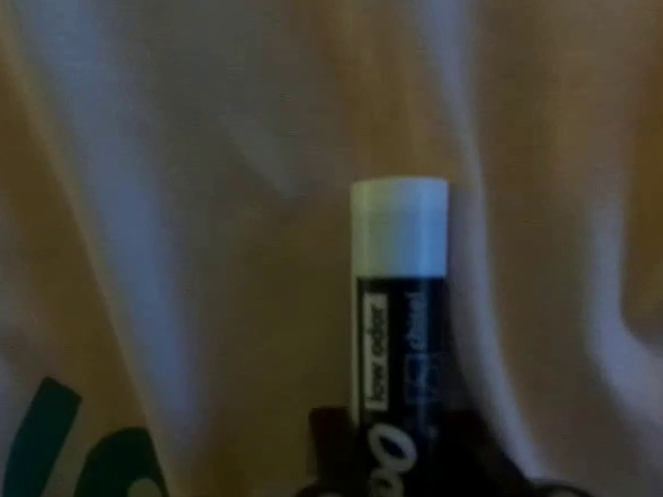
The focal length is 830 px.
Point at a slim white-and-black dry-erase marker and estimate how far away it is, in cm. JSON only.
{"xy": [397, 205], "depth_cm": 15.5}
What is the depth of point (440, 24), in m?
0.162
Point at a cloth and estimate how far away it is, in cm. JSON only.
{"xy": [42, 134], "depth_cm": 18.3}
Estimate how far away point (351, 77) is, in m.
0.168
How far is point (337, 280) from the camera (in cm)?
17.4
